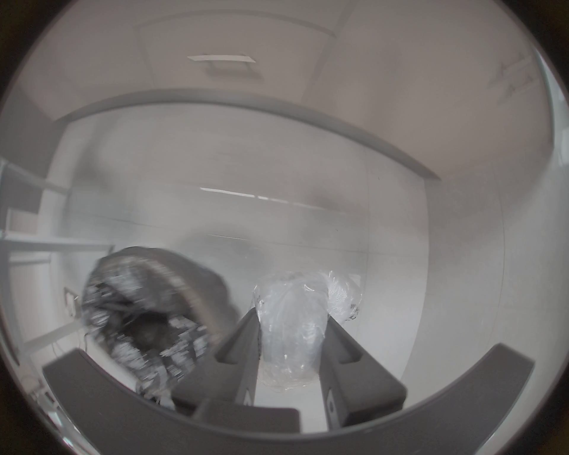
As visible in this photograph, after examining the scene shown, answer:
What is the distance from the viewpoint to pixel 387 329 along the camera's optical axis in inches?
20.43

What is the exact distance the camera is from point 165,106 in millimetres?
378

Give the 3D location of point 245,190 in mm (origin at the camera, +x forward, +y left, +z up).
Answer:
(429, 111, 108)

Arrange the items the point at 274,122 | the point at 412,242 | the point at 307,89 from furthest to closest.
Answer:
the point at 412,242
the point at 274,122
the point at 307,89

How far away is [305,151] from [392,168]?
45.1cm

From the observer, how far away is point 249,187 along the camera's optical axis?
0.43 metres

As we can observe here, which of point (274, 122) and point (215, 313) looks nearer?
point (215, 313)

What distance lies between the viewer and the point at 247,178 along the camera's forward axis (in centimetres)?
43.3

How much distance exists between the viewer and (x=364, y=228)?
52.1 centimetres

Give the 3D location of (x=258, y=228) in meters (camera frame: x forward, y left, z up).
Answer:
(0.430, 0.071, -0.001)

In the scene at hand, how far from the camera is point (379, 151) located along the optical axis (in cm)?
58.6

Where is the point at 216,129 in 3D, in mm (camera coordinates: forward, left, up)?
(421, 219, 319)

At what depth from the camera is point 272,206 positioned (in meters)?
0.44

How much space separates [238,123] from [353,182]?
0.46 m

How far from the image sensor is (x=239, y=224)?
1.369 ft

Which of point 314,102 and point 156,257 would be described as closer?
point 156,257

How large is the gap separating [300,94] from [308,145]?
0.18 meters

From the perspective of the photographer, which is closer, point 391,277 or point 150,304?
point 150,304

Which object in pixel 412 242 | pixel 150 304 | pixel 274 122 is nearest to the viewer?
pixel 150 304

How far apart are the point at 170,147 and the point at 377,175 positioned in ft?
2.55

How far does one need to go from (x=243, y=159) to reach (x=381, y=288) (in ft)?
2.23

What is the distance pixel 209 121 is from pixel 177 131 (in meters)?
0.11

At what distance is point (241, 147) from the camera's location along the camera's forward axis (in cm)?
43.7
